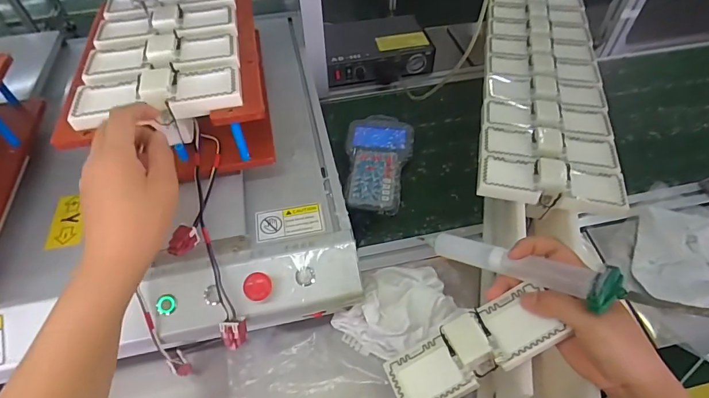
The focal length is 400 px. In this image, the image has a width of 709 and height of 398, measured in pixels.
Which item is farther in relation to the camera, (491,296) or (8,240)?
(8,240)

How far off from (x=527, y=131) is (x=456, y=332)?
275 millimetres

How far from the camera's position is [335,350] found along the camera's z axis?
51.4cm

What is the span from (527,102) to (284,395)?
1.569 ft

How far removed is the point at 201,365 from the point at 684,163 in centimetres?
70.8

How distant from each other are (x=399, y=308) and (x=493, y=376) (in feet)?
0.417

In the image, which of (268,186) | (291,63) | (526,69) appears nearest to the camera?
(268,186)

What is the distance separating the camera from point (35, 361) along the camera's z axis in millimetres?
280

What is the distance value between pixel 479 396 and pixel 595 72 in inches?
17.27

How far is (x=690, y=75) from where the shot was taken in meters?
0.653

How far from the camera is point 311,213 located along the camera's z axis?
0.470m

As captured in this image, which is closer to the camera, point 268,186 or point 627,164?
point 268,186

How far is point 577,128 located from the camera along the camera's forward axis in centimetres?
49.0

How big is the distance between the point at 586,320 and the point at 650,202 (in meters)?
0.340

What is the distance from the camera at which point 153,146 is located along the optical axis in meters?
0.358

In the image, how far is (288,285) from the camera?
43.4 cm

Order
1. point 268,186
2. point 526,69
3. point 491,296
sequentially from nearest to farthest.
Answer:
point 491,296 < point 268,186 < point 526,69

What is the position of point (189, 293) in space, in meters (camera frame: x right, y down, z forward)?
(-0.175, 0.100, 0.430)

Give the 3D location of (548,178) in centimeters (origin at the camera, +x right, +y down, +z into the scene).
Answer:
(21.8, -2.4, 45.6)

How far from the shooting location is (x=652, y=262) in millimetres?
525

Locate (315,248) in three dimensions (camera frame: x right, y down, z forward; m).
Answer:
(-0.043, 0.054, 0.443)

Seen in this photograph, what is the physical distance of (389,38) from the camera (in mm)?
776
